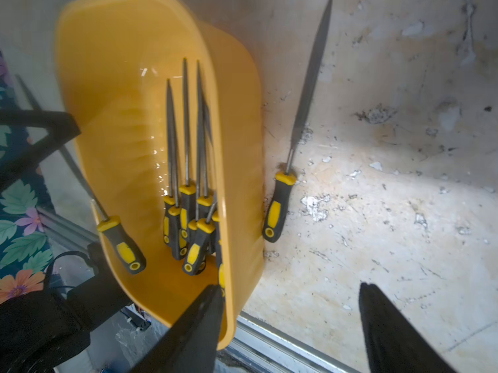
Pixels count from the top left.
How far to go forward till I'm level with the yellow storage box at (128, 32)? Answer: 139 millimeters
How much space is there between your fingertips and the thin dark blade at (321, 35)? Answer: 145 millimeters
What lateral offset separates the yellow storage box at (128, 32) from the gripper's fingertips? Answer: left 126 millimeters
